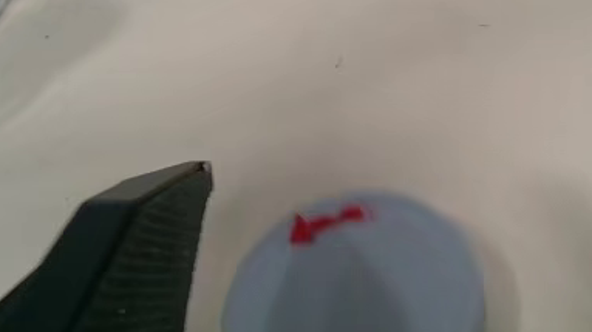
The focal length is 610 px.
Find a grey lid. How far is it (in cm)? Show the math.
Pixel: (354, 315)
Edge pixels: (221, 320), (484, 320)
Size in pixels = 484 - 221 = 263 px
Physical size ≈ 4.9 cm
Depth = focal length · physical size / size in pixels = 610 · 4.9 / 263 = 11.4 cm
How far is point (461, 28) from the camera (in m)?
0.200
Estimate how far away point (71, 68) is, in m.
0.214
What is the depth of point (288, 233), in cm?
12.4
